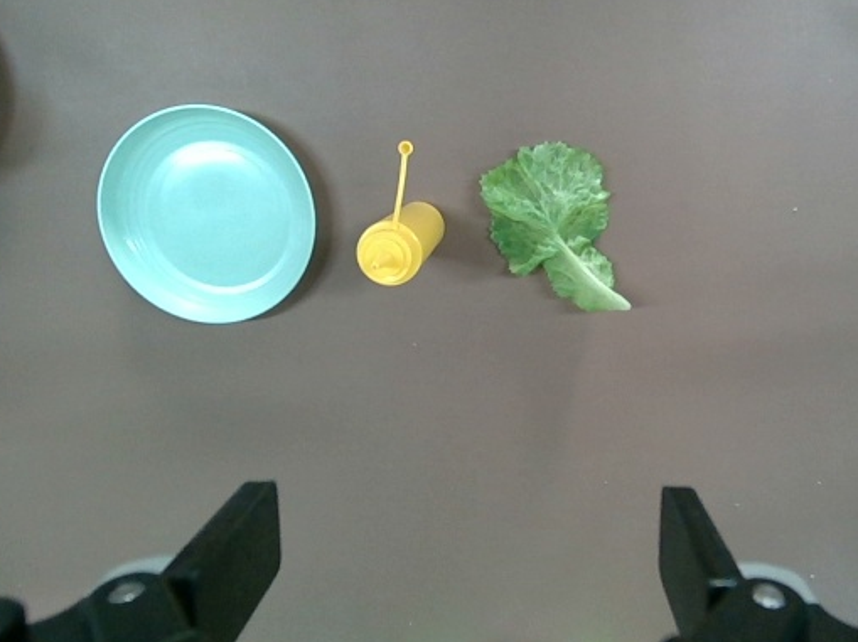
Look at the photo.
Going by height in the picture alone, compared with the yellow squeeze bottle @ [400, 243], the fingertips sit lower.
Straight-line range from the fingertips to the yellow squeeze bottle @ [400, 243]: 31.6cm.
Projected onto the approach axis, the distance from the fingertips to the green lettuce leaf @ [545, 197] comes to 43.6cm.
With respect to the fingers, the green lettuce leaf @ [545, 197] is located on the right.
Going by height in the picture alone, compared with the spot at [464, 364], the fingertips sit lower.
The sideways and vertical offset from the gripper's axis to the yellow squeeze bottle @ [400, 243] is 7.0cm left and 3.9cm up.
